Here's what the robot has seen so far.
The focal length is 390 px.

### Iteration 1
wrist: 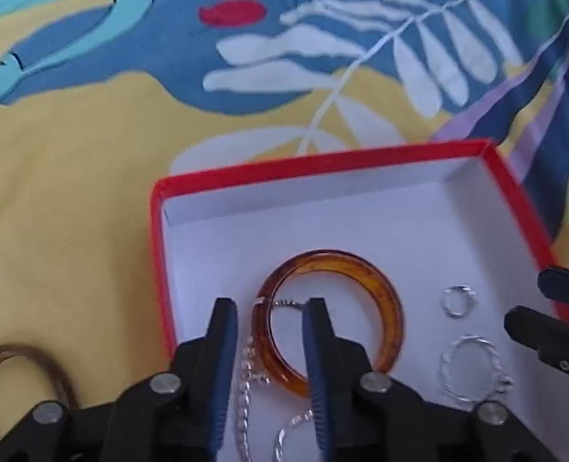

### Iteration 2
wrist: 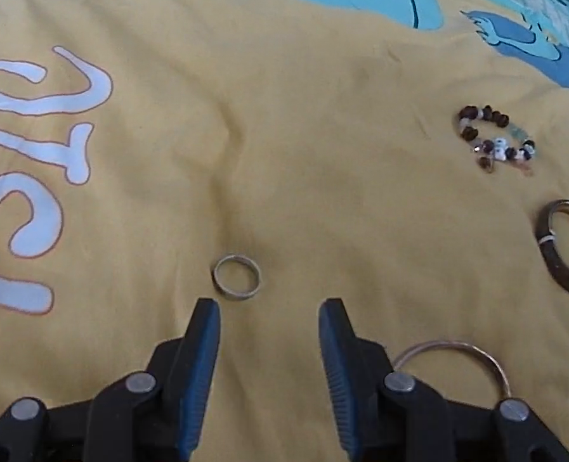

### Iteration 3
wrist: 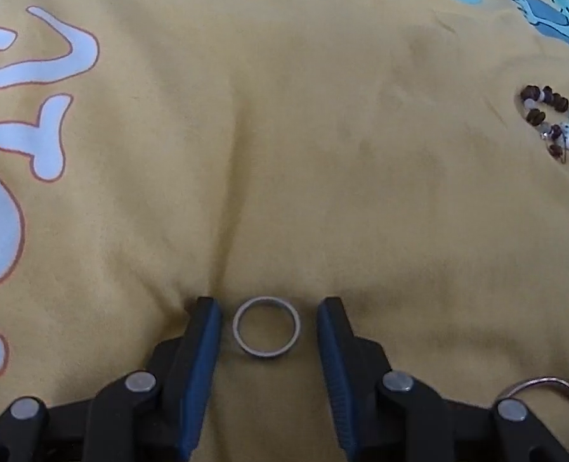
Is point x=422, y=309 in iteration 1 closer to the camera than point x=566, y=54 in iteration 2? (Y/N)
Y
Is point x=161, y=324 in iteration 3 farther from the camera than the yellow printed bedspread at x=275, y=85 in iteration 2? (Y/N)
N
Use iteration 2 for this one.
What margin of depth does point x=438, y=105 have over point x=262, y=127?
4.7 centimeters
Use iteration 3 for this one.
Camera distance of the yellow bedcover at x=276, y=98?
14.9 centimeters
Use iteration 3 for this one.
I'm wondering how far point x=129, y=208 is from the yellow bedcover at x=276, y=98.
7.4 centimeters
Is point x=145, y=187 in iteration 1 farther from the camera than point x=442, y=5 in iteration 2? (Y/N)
N
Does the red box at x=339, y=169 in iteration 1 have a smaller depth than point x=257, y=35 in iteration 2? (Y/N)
Y
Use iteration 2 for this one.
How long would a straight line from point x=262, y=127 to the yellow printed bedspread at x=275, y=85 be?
3.8 centimeters
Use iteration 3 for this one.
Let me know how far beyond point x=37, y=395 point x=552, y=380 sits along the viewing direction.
3.6 centimeters
